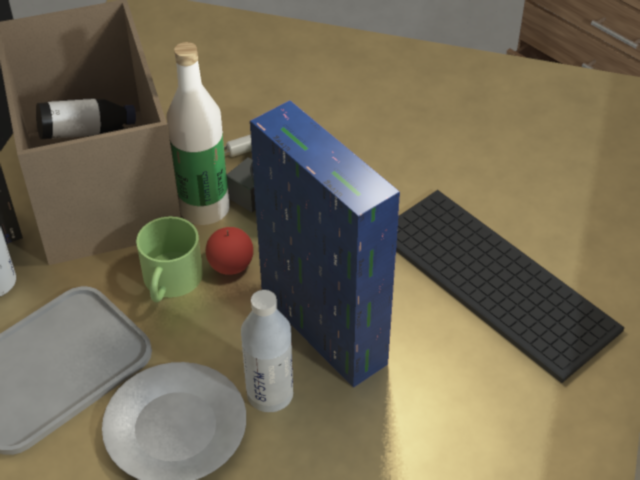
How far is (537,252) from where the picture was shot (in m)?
1.623

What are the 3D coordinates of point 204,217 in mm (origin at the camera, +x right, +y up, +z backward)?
(-173, 34, -1652)

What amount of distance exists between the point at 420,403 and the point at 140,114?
714 mm

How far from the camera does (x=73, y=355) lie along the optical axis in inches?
58.96

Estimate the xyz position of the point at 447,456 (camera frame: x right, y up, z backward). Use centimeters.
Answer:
(16.1, -27.3, -139.2)

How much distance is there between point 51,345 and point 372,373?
0.440 meters

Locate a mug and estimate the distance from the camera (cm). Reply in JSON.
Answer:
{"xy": [170, 246], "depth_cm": 161.3}

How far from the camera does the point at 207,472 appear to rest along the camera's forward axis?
136.0cm

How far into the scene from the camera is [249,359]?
4.480 ft

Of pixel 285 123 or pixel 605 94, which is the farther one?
pixel 605 94

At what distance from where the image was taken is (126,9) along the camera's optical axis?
65.48 inches

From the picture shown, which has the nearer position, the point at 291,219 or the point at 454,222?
the point at 291,219

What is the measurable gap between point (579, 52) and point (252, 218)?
4.040 feet

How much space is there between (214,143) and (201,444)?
0.426 m

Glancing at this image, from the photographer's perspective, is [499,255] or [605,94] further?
[605,94]

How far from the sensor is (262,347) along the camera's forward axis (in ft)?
4.387

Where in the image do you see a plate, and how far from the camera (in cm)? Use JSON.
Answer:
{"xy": [174, 422], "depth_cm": 142.3}

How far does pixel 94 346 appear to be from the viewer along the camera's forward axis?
1.508m

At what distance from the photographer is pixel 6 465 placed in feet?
4.550
